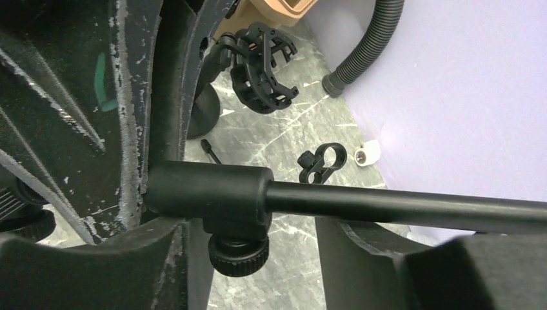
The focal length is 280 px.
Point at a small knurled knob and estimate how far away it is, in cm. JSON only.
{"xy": [238, 255], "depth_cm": 9.5}
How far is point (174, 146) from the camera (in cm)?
10.6
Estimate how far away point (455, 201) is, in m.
0.088
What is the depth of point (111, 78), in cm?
8.0
